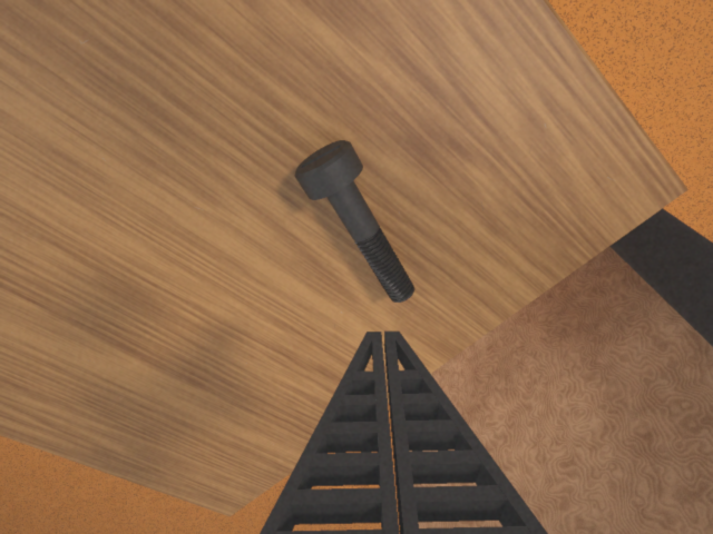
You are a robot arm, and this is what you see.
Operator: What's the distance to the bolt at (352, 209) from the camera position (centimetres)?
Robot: 24.3
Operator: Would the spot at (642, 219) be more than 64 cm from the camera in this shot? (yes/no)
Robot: No.
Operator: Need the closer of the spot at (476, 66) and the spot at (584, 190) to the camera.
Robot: spot at (476, 66)
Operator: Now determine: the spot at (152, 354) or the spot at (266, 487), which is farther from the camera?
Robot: spot at (266, 487)
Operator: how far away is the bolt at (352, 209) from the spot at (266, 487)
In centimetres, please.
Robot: 38.6
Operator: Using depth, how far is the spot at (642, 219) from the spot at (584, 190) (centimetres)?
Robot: 5.2
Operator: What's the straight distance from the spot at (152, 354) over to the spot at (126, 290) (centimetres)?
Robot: 6.9
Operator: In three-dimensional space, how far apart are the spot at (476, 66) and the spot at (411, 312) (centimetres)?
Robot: 18.0
